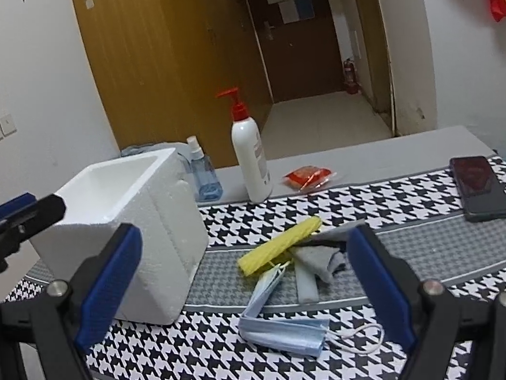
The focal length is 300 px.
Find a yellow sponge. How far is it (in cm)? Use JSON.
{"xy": [252, 261], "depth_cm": 34.5}
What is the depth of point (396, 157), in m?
0.516
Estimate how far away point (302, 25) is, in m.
3.581
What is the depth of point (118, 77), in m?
1.592
